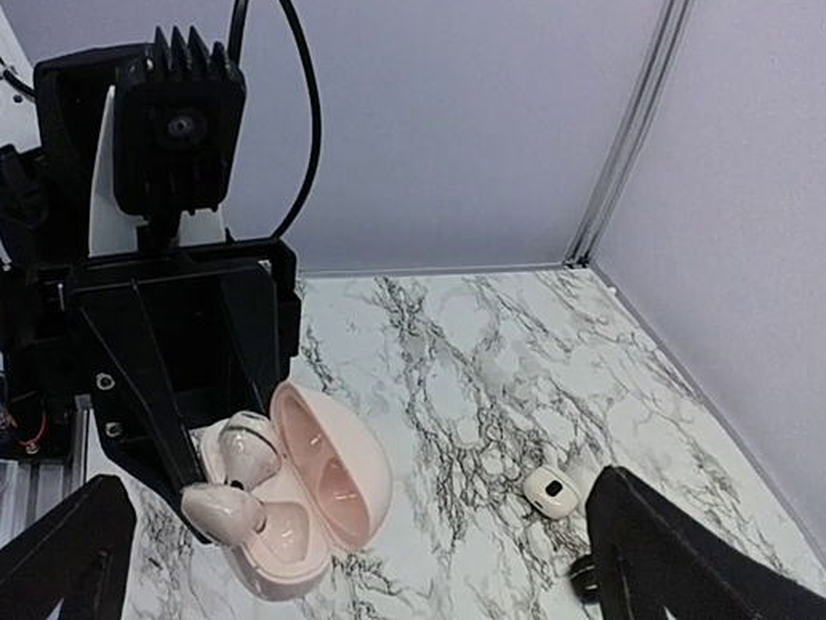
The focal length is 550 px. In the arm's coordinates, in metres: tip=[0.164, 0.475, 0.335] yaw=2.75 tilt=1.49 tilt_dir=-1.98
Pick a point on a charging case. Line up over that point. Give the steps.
Charging case: pixel (316, 494)
Where the gripper would land: (340, 569)
Gap right in the image: about -0.006 m
Gap up in the image: about 0.018 m
Image right, in the arm's axes = (cos(yaw), sin(yaw)) = (cos(2.75), sin(2.75)) = (-0.924, 0.382)
Image up, in the arm's axes = (-sin(yaw), cos(yaw)) = (-0.382, -0.924)
Move = gap right * image right + gap up * image up = -0.006 * (-0.924, 0.382) + 0.018 * (-0.382, -0.924) = (-0.001, -0.019) m
Target = tip + move = (0.164, 0.475) + (-0.001, -0.019) = (0.163, 0.456) m
Length of the move = sqrt((-0.001)^2 + (-0.019)^2) = 0.019 m
Already lined up (within 0.02 m)? 0.019 < 0.02, so yes
